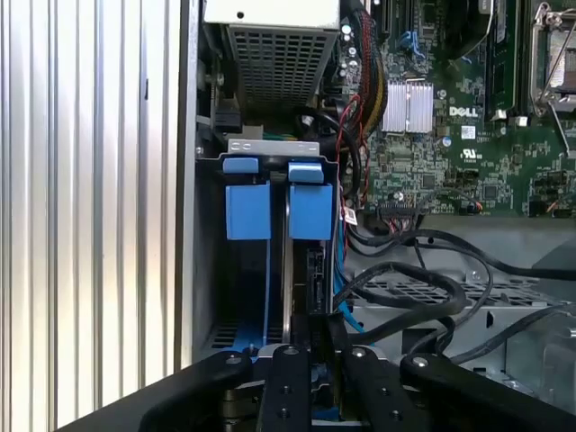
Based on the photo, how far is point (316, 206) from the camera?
17.3cm

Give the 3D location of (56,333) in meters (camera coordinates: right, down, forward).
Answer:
(-0.203, 0.099, 0.309)

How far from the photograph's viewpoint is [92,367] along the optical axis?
1.025ft

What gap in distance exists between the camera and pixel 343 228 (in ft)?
0.847

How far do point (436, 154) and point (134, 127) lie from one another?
0.270 metres

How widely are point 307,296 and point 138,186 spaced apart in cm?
20.8

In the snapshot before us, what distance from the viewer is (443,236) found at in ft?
1.069

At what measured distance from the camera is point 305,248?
17.9 centimetres

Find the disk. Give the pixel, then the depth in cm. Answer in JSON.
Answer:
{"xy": [310, 211], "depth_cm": 17.3}

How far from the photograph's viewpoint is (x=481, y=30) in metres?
0.252

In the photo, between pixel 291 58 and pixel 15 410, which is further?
pixel 15 410

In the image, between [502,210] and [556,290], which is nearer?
[556,290]

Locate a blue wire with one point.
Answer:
(347, 313)

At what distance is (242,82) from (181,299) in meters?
0.140

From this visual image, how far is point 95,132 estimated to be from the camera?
311 mm

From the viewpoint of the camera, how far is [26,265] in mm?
306

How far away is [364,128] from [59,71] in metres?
0.268

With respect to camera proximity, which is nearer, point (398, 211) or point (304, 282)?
point (304, 282)

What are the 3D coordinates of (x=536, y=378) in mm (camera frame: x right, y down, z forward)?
(149, 94, 211)
